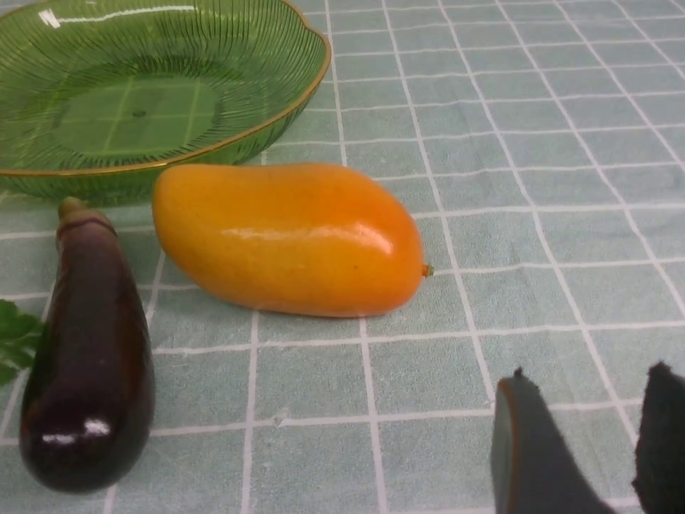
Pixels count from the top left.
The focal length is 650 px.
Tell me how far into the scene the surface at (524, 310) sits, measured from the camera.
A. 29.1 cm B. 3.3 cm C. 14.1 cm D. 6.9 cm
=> A
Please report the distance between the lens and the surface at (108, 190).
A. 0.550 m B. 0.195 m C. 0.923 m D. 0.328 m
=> D
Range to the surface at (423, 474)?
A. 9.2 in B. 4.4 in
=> A
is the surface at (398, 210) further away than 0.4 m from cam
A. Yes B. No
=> B
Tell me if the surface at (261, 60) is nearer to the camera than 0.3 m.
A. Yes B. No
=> B
